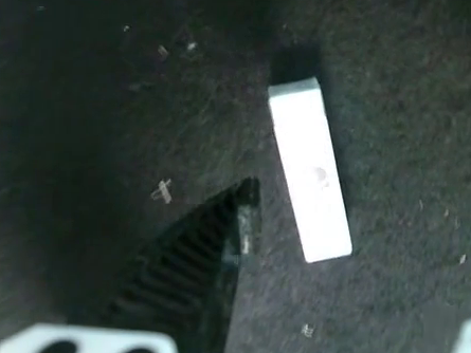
the white block width: 18 mm
approx. length of the white block: 67 mm
measured depth of the bench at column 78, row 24: 158 mm
